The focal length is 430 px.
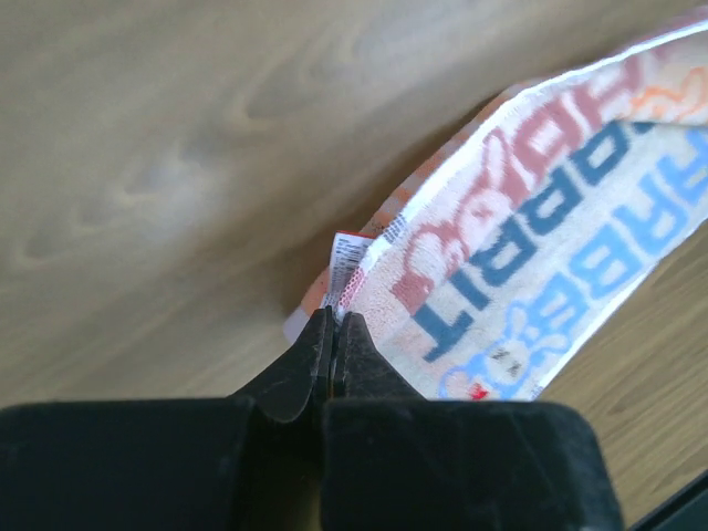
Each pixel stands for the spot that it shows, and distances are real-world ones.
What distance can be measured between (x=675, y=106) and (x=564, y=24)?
0.074 metres

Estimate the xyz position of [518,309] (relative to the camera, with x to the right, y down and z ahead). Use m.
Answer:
(0.090, 0.021, 0.242)

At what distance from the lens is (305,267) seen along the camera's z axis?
8.40 inches

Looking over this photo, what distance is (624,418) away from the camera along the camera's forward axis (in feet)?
0.978

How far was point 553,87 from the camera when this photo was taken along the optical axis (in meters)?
0.204

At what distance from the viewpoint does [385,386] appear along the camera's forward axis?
0.083 meters

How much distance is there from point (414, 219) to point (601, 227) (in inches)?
4.97

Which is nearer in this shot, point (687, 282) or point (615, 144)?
point (615, 144)

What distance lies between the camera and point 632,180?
9.39 inches

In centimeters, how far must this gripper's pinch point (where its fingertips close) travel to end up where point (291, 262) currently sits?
7.0

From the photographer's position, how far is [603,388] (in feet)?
0.937

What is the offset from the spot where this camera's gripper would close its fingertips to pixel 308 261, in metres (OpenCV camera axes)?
(-0.018, -0.021, 0.063)

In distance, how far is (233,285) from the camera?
20.7cm

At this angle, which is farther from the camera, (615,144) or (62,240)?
(615,144)

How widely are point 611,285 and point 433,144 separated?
140 mm

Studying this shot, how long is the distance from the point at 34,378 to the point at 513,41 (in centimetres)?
27.6

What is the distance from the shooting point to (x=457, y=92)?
0.692 ft

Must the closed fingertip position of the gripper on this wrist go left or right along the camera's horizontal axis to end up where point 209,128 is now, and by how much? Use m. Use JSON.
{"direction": "left", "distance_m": 0.058}

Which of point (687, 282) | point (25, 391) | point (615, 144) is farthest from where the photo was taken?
point (687, 282)

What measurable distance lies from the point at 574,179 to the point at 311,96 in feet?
0.472

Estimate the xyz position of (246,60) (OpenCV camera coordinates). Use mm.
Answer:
(-48, -90, 184)

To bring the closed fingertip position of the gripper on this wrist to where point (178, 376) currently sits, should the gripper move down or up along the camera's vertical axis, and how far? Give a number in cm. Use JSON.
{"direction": "down", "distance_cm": 3.5}

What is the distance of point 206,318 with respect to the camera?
0.207 m

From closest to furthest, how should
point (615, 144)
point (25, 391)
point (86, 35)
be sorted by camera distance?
1. point (86, 35)
2. point (25, 391)
3. point (615, 144)

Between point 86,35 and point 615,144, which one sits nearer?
point 86,35

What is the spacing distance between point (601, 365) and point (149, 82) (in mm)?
300

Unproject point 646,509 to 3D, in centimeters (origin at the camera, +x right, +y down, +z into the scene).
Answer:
(22.3, 18.3, 33.0)
